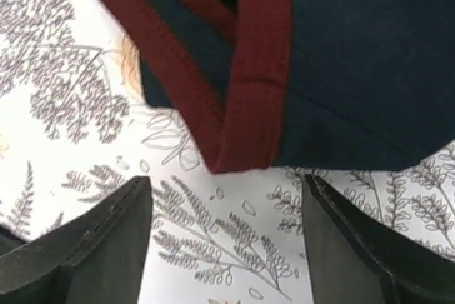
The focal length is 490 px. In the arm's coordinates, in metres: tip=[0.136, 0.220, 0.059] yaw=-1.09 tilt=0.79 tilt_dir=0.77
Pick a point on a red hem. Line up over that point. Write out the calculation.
Red hem: pixel (249, 114)
Where the gripper would land: (234, 181)
Offset right in the picture ≈ 0.006 m
Offset up in the picture ≈ 0.023 m
Picture right, in the arm's axes = (cos(yaw), sin(yaw)) = (cos(-1.09), sin(-1.09)) = (0.462, -0.887)
Picture up, in the arm's axes = (-sin(yaw), cos(yaw)) = (0.887, 0.462)
Move = offset right × picture right + offset up × picture up = 0.006 × (0.462, -0.887) + 0.023 × (0.887, 0.462) = (0.023, 0.005) m
Goal = tip + move = (0.136, 0.220) + (0.023, 0.005) = (0.159, 0.225) m
Distance to move = √(0.023² + 0.005²) = 0.024 m
Already lined up (within 0.02 m)? 0.024 ≥ 0.02, so no
